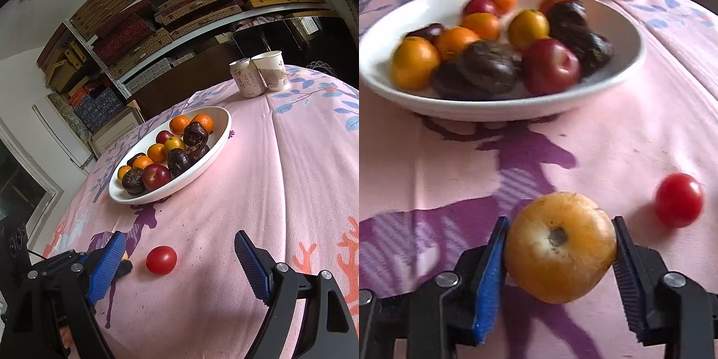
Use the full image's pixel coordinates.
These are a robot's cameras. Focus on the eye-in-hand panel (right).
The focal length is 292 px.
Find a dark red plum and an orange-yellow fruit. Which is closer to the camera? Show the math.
Dark red plum: at (550, 65), depth ≈ 17.9 cm
Orange-yellow fruit: at (559, 247), depth ≈ 9.6 cm
Compare the depths: 9.6 < 17.9
Closer: orange-yellow fruit
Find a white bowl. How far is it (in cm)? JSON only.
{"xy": [612, 82], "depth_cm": 17.6}
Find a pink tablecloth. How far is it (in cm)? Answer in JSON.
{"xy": [681, 106], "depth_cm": 23.1}
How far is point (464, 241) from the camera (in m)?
0.136
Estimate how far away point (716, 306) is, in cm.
7.0
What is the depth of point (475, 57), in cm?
16.2
